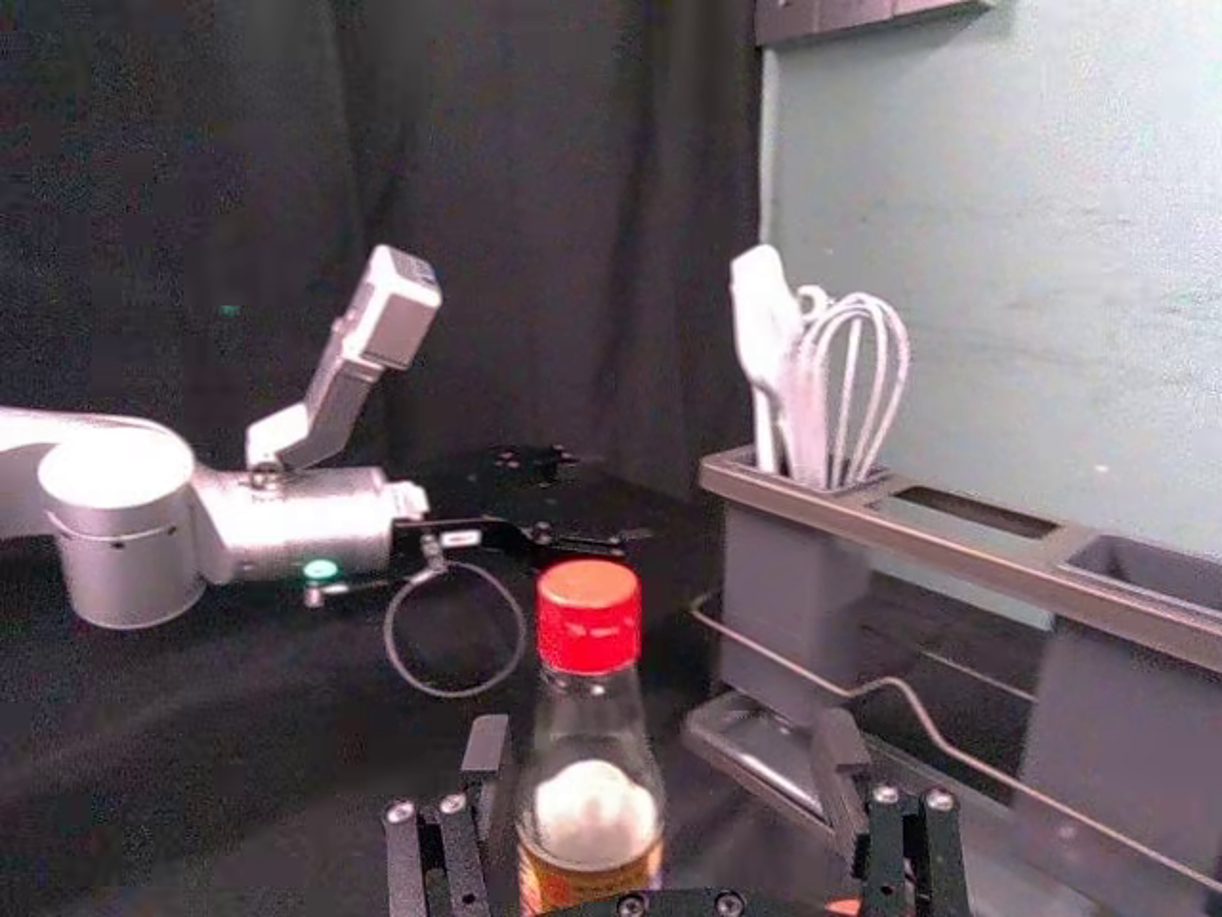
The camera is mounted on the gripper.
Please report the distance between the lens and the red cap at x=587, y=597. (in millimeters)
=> 211
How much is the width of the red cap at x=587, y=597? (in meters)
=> 0.029
